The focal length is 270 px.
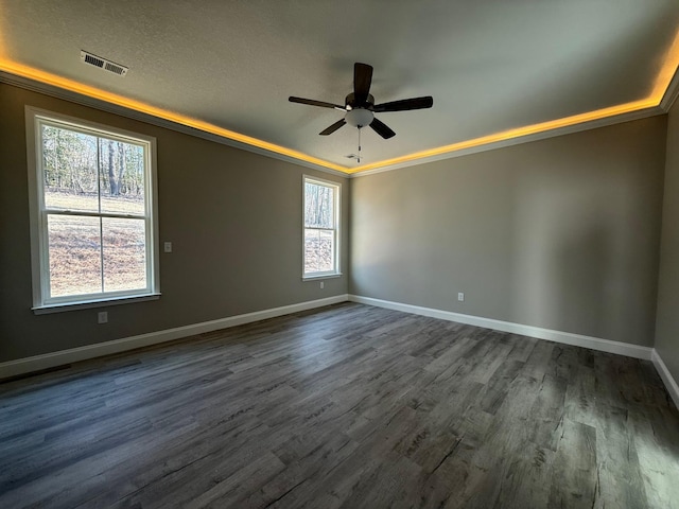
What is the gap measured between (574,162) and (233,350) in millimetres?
4755

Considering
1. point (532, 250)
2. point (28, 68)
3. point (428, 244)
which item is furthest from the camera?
point (428, 244)

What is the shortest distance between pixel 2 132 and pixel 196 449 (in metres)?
3.25

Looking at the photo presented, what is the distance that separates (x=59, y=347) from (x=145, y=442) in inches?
76.9

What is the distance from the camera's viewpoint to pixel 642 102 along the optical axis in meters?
2.91

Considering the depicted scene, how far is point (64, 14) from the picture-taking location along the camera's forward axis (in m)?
1.86

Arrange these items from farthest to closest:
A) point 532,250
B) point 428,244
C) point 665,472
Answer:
point 428,244 → point 532,250 → point 665,472

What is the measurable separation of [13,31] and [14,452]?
2.90 m

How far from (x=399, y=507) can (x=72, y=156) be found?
13.5 ft

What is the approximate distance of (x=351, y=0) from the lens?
1734mm

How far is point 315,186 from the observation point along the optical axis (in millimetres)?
5344

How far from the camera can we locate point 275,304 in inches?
184

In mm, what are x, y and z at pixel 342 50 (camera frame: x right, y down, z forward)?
(21, -1624, 2176)

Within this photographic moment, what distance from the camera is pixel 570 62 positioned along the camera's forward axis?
2.27 meters

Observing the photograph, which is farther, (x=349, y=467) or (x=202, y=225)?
(x=202, y=225)

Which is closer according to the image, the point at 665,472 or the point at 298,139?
the point at 665,472

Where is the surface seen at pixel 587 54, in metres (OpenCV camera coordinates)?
(1.97, -1.59, 2.17)

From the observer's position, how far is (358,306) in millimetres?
5379

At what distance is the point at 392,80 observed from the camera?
2557 millimetres

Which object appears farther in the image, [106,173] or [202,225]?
[202,225]

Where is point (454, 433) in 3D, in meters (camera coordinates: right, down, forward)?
(0.78, 1.21, 1.85)

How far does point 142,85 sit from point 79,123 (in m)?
0.82

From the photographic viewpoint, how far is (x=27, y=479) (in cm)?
146
